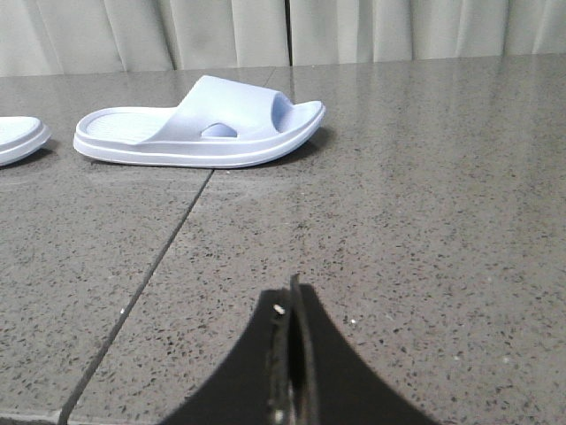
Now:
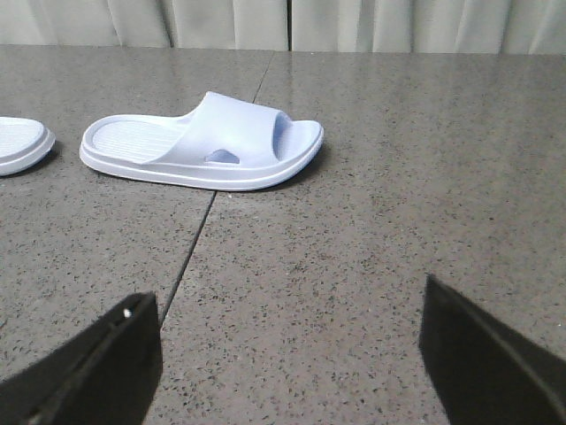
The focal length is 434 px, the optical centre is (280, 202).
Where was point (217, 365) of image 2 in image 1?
[210, 314]
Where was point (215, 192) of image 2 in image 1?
[212, 170]
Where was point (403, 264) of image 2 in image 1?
[420, 217]
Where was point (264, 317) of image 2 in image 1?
[264, 269]
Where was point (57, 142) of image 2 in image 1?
[53, 140]
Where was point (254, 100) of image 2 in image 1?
hidden
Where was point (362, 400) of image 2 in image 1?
[380, 341]
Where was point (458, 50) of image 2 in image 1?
[460, 55]
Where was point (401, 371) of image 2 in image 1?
[425, 311]
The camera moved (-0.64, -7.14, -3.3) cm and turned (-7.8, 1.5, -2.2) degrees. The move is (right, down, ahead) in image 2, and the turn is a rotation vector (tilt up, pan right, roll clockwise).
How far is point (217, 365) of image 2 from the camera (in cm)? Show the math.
In image 1: (210, 314)
Lens distortion: small
Corrected for the turn = (210, 314) rotated by (7.8, -1.5, 2.2) degrees = (197, 250)
Shift in y = 250 - 365 = -115 px
Pixels from centre = 250 - 202 = 48 px
Depth = (focal length * move down - pixels from centre * move ahead) / shift = (434 * (-7.14) - 48 * (-3.3)) / (-115) = (-3098.76 - (-158.4)) / (-115) = -2940.36 / (-115) = 25.6 cm
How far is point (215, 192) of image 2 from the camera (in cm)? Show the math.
In image 1: (212, 170)
Lens distortion: small
Corrected for the turn = (212, 170) rotated by (7.8, -1.5, 2.2) degrees = (201, 106)
Shift in y = 106 - 192 = -86 px
Pixels from centre = 106 - 202 = -96 px
Depth = (focal length * move down - pixels from centre * move ahead) / shift = (434 * (-7.14) - (-96) * (-3.3)) / (-86) = (-3098.76 - 316.8) / (-86) = -3415.56 / (-86) = 39.7 cm
